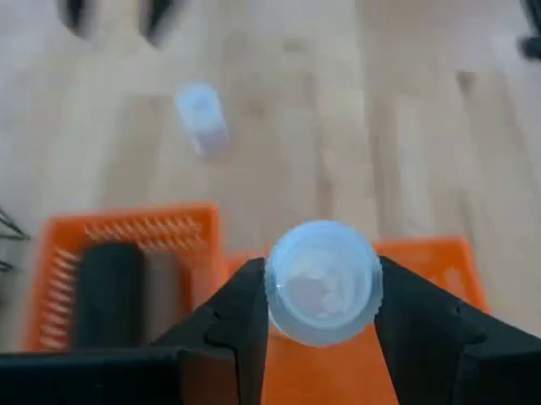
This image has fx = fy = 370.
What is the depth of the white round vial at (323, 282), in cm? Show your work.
Actual size ≈ 3.2 cm
Edges: (323, 221), (323, 345)
Apparent size = 345 - 221 = 124 px
Depth = focal length * actual size / apparent size = 370 * 3.2 / 124 = 9.5 cm
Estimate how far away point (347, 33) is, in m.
0.379
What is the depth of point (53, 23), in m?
0.387
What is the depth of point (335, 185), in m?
0.305
